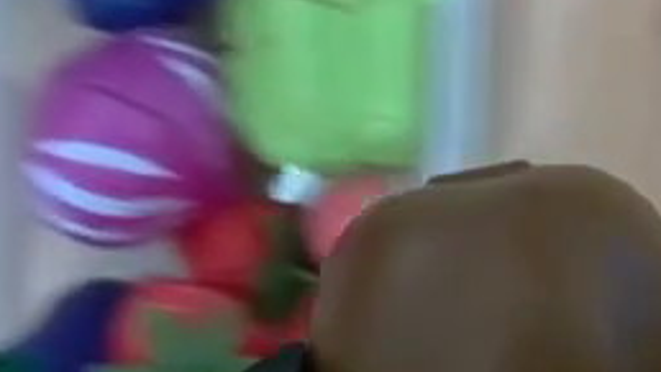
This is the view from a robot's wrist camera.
Could you estimate how far the spot at pixel 365,47 is from the camera? I need it in meters. Return JSON.
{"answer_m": 0.185}

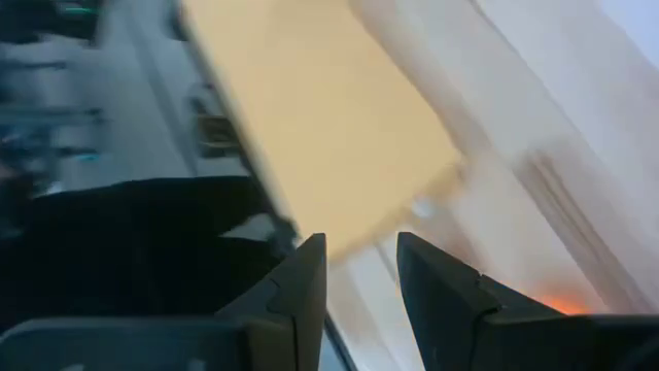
Could you estimate how far the spot at pixel 298,227 is from the camera? I need it in meters. Return JSON.
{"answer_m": 0.347}

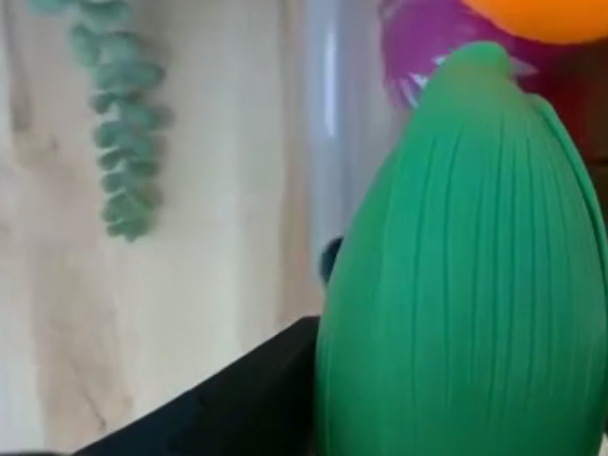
Could you estimate how far the spot at pixel 353,333 is from the camera? I need it in meters. Return JSON.
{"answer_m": 0.080}

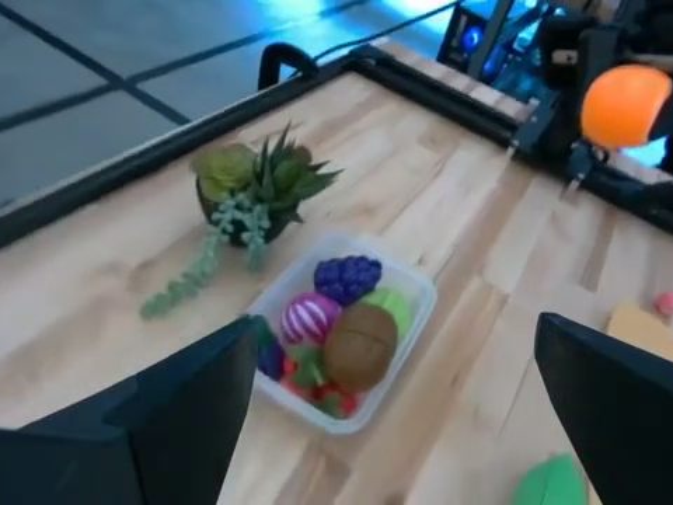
Could you estimate how far the spot at pixel 96,82 is from the camera? I need it in meters. Return JSON.
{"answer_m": 2.096}

